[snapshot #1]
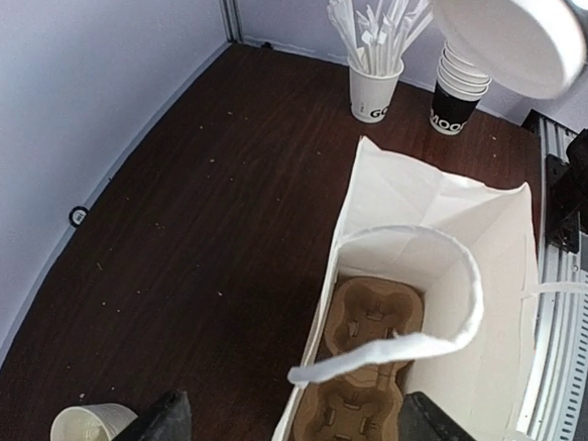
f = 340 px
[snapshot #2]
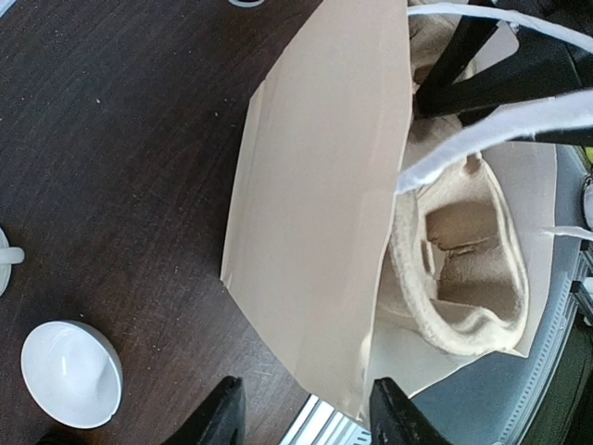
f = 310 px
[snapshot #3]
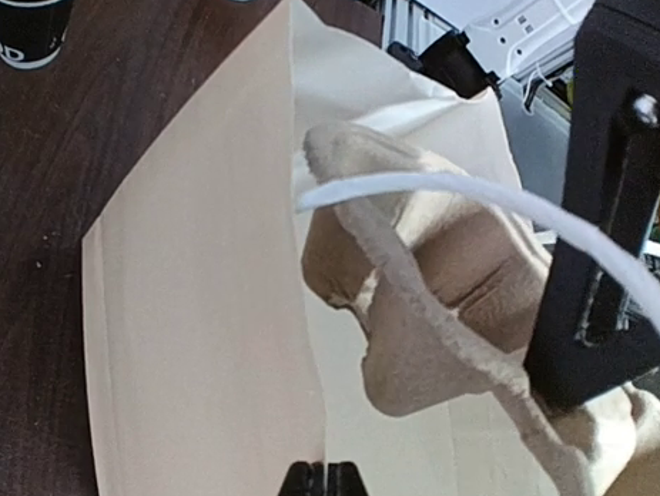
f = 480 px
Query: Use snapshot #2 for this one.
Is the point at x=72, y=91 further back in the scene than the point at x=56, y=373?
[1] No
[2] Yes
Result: [2] Yes
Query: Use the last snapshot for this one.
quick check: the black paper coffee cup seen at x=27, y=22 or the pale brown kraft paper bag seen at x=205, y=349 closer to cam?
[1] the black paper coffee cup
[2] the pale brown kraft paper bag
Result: [2] the pale brown kraft paper bag
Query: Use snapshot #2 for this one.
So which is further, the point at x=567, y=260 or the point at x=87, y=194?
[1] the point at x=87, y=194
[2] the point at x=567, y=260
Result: [2] the point at x=567, y=260
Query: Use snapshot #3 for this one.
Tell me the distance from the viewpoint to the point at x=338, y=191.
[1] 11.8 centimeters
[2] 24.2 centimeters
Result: [1] 11.8 centimeters
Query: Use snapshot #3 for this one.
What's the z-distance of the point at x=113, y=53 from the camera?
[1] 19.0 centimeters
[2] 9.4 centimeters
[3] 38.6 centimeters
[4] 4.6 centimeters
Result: [3] 38.6 centimeters
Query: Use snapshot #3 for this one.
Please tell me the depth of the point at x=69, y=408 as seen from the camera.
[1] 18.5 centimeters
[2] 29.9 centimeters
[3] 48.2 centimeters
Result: [2] 29.9 centimeters
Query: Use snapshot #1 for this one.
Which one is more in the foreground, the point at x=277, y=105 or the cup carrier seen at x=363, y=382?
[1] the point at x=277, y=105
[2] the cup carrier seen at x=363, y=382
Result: [2] the cup carrier seen at x=363, y=382
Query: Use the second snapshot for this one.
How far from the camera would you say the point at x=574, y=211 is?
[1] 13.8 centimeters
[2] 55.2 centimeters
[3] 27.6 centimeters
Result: [2] 55.2 centimeters
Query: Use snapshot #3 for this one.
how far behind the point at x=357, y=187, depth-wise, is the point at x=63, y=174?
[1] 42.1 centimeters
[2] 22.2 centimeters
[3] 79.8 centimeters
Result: [2] 22.2 centimeters
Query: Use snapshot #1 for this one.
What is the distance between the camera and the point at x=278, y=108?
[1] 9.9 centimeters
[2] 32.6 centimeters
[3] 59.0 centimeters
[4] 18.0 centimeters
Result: [3] 59.0 centimeters
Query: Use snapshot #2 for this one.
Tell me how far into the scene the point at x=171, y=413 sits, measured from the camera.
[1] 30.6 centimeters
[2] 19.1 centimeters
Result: [1] 30.6 centimeters
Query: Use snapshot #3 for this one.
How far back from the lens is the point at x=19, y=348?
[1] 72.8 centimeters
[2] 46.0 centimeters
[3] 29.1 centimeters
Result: [3] 29.1 centimeters
